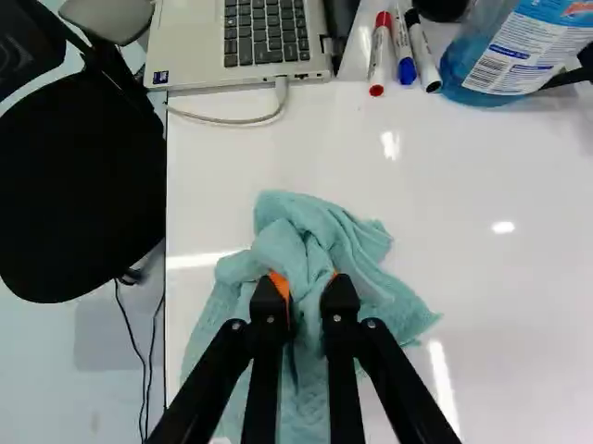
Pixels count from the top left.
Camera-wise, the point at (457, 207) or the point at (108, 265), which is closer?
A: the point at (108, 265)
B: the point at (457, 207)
B
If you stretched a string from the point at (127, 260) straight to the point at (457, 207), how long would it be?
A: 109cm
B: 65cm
B
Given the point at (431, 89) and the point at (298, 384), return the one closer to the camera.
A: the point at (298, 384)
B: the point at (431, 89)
A
